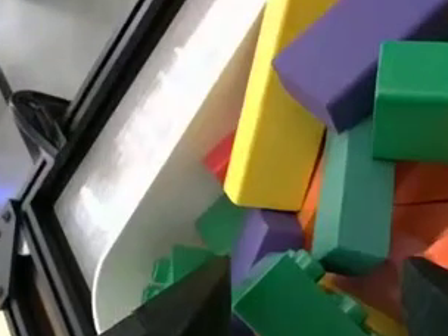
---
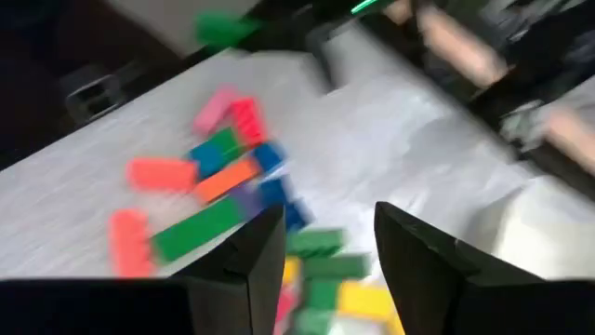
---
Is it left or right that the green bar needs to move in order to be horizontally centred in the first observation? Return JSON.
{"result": "left"}
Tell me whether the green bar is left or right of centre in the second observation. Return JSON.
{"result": "left"}
